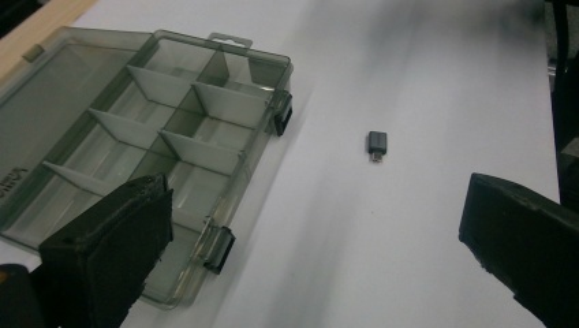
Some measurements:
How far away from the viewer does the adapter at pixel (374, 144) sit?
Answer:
Roughly 242 millimeters from the viewpoint.
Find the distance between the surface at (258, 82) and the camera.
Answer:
It's 277 millimeters away.
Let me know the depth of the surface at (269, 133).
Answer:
Around 246 millimeters.
